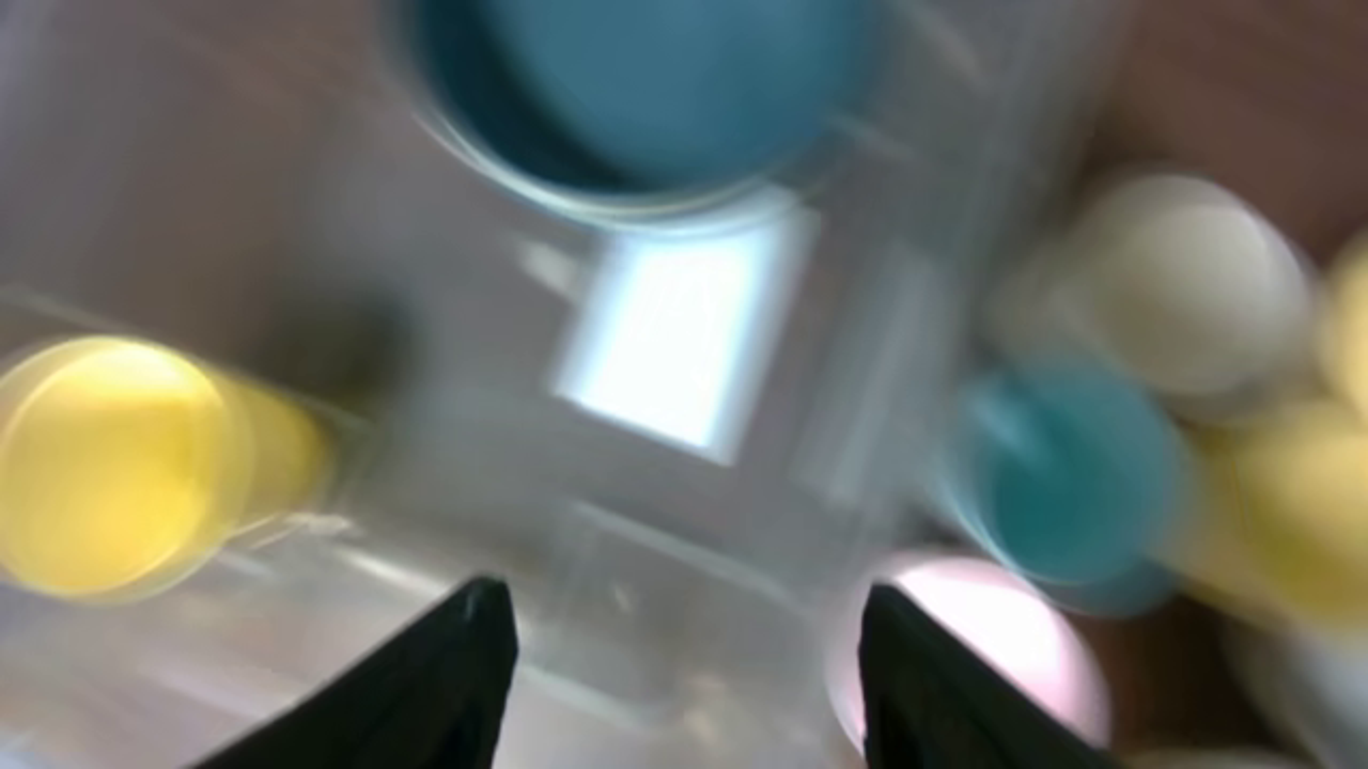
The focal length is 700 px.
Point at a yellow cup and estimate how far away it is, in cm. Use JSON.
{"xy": [159, 456], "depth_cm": 20.7}
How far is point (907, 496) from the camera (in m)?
0.308
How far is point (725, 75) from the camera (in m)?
0.288
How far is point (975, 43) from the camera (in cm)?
33.3
